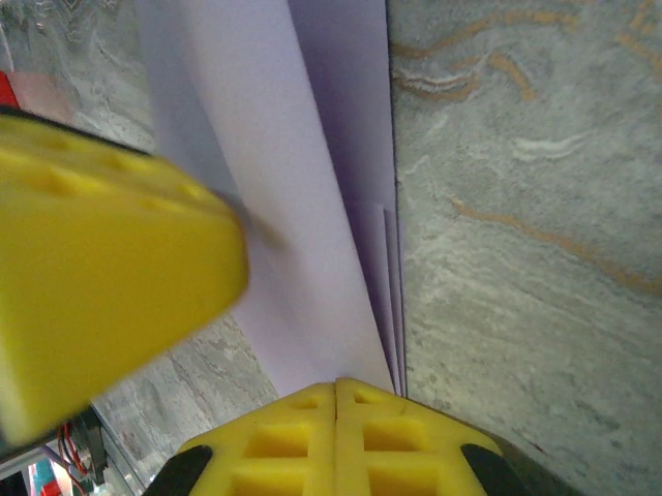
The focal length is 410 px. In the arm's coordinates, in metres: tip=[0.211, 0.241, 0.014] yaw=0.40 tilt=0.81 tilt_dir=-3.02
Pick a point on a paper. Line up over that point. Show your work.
Paper: at (311, 207)
Going straight down, the gripper lands at: (344, 396)
Gap right in the picture ≈ -0.007 m
Gap up in the picture ≈ 0.044 m
Picture right, in the arm's axes = (cos(yaw), sin(yaw)) = (cos(0.40), sin(0.40)) = (0.921, 0.389)
Picture up, in the arm's axes = (-sin(yaw), cos(yaw)) = (-0.389, 0.921)
Move = gap right × picture right + gap up × picture up = -0.007 × (0.921, 0.389) + 0.044 × (-0.389, 0.921) = (-0.024, 0.038) m
Target = tip + move = (0.211, 0.241) + (-0.024, 0.038) = (0.187, 0.279) m
Length of the move = √((-0.024)² + 0.038²) = 0.045 m
Lined up to begin with (within 0.02 m)? 0.045 ≥ 0.02, so no
